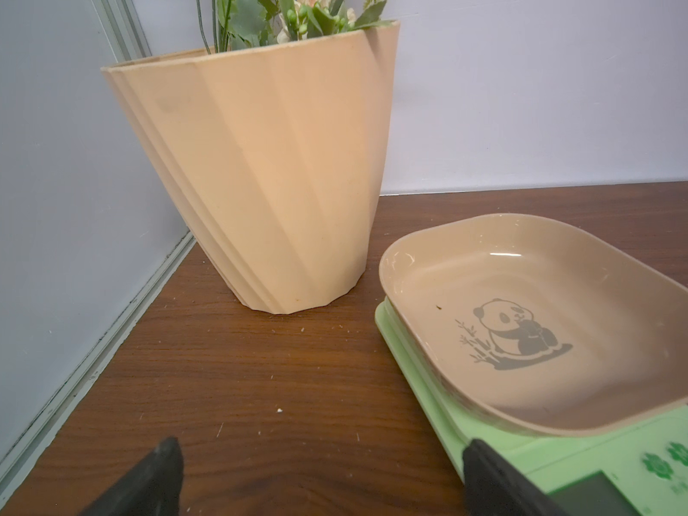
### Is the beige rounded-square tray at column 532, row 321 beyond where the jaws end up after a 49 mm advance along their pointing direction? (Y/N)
Y

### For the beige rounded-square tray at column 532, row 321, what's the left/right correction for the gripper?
right: 137 mm

